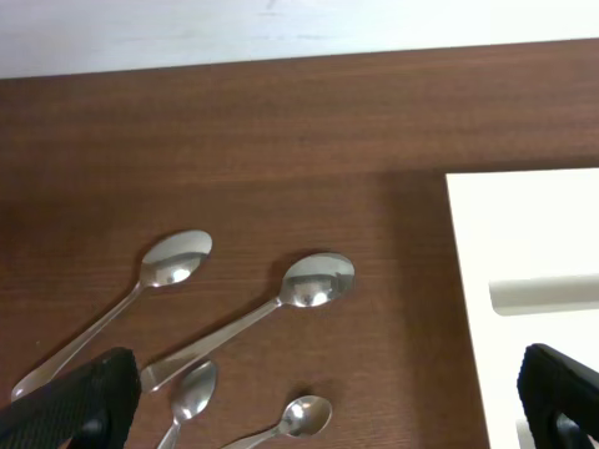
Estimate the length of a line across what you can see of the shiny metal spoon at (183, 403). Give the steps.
Physical size: about 2.4 cm
Edge pixels: (172, 397), (199, 413)
Size in pixels = sqrt((199 - 172)^2 + (413 - 397)^2) = 31 px
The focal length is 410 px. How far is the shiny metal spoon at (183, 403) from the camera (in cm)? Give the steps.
Distance from the camera = focal length * physical size / size in pixels = 410 * 2.4 / 31 = 31.7 cm
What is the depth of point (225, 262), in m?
0.348
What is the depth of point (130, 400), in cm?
9.3
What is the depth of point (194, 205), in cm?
37.0
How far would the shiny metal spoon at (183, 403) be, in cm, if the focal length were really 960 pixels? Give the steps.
Distance from the camera = focal length * physical size / size in pixels = 960 * 2.4 / 31 = 74.3 cm
